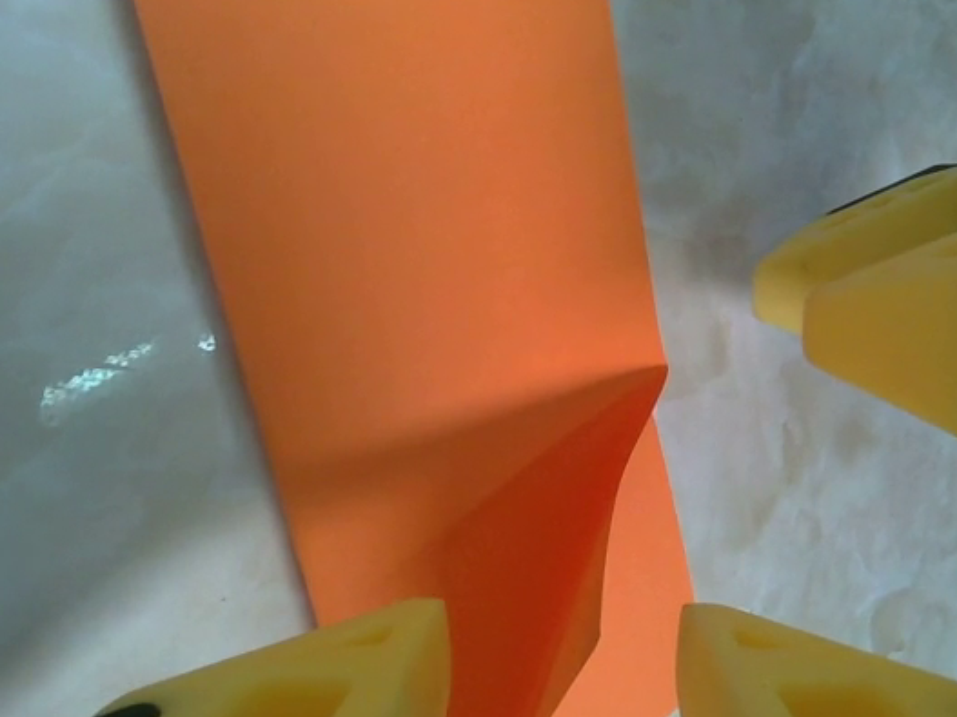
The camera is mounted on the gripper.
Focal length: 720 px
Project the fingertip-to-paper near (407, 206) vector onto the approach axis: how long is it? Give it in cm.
Around 6.8 centimeters to go.
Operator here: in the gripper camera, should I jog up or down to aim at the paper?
That's a move up.
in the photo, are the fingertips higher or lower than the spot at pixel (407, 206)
In the photo, the fingertips appear lower than the spot at pixel (407, 206).
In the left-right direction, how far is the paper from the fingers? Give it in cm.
Should be 3.0 centimeters to the left.
